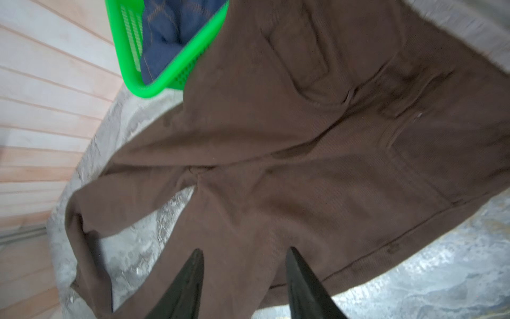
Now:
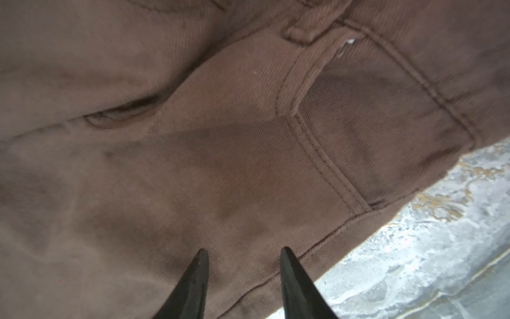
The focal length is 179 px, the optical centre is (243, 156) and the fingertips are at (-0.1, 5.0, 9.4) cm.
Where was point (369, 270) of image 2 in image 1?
[449, 272]
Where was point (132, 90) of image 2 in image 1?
[297, 141]
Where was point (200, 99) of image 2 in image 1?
[334, 143]
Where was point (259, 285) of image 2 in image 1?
[365, 255]
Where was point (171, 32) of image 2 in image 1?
[322, 119]
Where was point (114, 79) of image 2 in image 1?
[287, 137]
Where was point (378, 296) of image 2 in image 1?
[459, 295]
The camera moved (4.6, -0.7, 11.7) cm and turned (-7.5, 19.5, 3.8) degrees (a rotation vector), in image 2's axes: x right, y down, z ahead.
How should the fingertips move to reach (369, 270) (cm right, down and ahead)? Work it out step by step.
Match in image 1: (449, 272)
Lens distortion: small
With the camera's turn undone = (449, 272) rotated by (7.5, -19.5, -3.8) degrees = (342, 210)
Disparity in y = 210 - 270 = -60 px
Pixels from centre = 210 - 156 = 54 px
Depth = (focal length * move down - pixels from centre * move ahead) / disparity = (179 * (-0.7) - 54 * 11.7) / (-60) = (-125.3 - 631.8) / (-60) = -757.1 / (-60) = 12.6 cm
Right of the camera: about 8.9 cm
Down from the camera: about 7.5 cm
From the fingertips = (right, down, depth) - fingertips = (8.9, 7.5, 12.6) - (-0.1, 5.0, 9.4) = (9.0, 2.5, 3.2) cm
Would closing now pinch that exact spot? no
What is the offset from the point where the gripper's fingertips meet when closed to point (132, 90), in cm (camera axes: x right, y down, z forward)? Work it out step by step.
Match in image 1: (297, 141)
Lens distortion: small
With the camera's turn undone = (297, 141) rotated by (7.5, -19.5, -3.8) degrees = (233, 116)
Disparity in x = 233 - 132 = 101 px
Pixels from centre = 233 - 243 = -10 px
Depth = (focal length * move right - pixels from centre * move ahead) / disparity = (179 * 4.6 - (-10) * 11.7) / 101 = (823.4 - (-117)) / 101 = 940.4 / 101 = 9.3 cm
Right of the camera: about -5.7 cm
Down from the camera: about -3.2 cm
From the fingertips = (right, down, depth) - fingertips = (-5.7, -3.2, 9.3) - (-0.1, 5.0, 9.4) = (-5.6, -8.2, -0.1) cm
Would closing now pinch that exact spot? no
